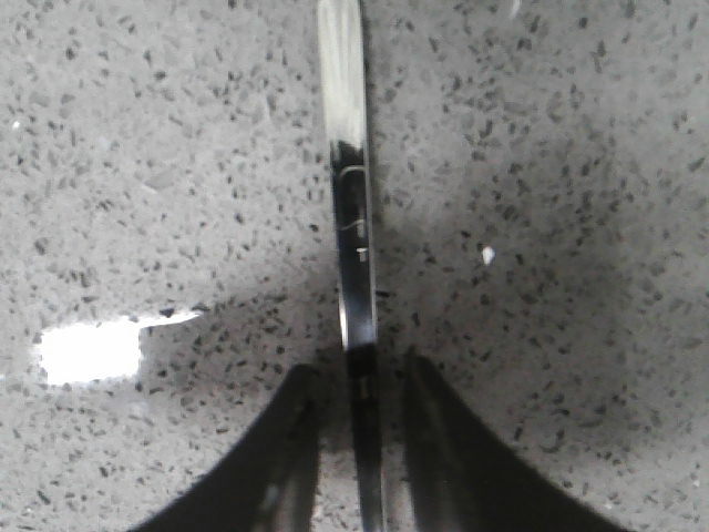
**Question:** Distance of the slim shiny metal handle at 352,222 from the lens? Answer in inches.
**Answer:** 4.6

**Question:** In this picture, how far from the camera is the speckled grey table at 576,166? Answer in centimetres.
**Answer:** 11.7

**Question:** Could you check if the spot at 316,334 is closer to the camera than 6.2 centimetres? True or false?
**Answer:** false

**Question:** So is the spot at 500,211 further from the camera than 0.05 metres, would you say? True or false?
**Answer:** true

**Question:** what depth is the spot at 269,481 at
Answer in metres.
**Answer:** 0.073

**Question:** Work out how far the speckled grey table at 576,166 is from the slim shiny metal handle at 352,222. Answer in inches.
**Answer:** 1.9

